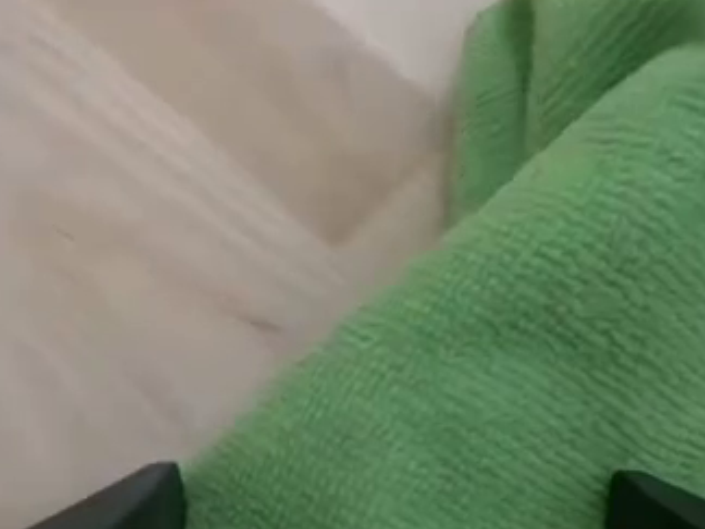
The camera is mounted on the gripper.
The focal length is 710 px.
> Should the gripper go up or down in the onboard camera view so it's aimed squarely at the green towel near (614, 303)? Format: JSON
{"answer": "up"}
> What is the two-direction offset between the gripper axis and the cloth near (505, 477), in centimetres? Format: JSON Positive means right and down.
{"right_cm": 1.5, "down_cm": -0.4}
> Sideways, where's the green towel near (614, 303) compared to the fingertips, in centimetres? Format: JSON Count right as positive.
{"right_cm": 3.1}
